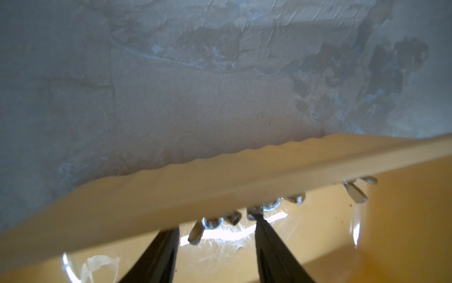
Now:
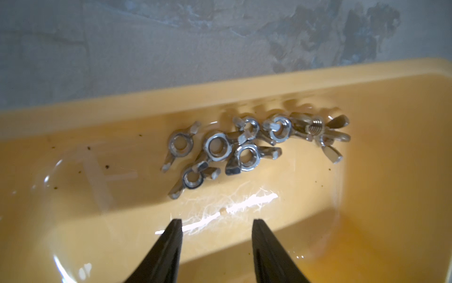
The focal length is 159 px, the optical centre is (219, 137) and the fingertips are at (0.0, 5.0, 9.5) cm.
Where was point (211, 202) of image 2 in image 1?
[229, 240]
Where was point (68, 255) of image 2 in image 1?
out of view
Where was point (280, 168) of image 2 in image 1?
[299, 206]
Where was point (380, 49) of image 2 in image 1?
[406, 83]
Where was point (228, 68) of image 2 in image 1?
[251, 107]
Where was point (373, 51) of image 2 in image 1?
[399, 85]
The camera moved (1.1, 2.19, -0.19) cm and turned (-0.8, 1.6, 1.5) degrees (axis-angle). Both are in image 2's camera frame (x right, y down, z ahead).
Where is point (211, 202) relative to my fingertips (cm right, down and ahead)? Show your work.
Same point in image 1: (229, 240)
Lens distortion: small
With the camera's turn undone = (229, 240) rotated by (0.8, -1.6, -1.5) degrees = (227, 236)
Parallax in y = 236 − 202 = 34 px
Pixels from centre = 236 − 137 = 99 px
Depth = (focal length × move down − pixels from centre × move ahead) / parallax = (159 × 2.19 − 99 × (-0.19)) / 34 = (348.21 − (-18.81)) / 34 = 367.02 / 34 = 10.8 cm
Right of the camera ≈ -0.6 cm
Down from the camera ≈ 4.1 cm
From the fingertips = (right, down, depth) − fingertips = (-0.6, 4.1, 10.8) − (0.0, 5.0, 9.5) = (-0.6, -0.9, 1.3) cm
Between the fingers? no
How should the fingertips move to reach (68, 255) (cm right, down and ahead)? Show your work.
Same point in image 1: out of view, so can't triangulate
Depth ≈ 9.5 cm
Right of the camera ≈ -9.1 cm
Down from the camera ≈ 6.7 cm
From the fingertips = (right, down, depth) − fingertips = (-9.1, 6.7, 9.5) − (0.0, 5.0, 9.5) = (-9.1, 1.7, 0.0) cm
Between the fingers? no
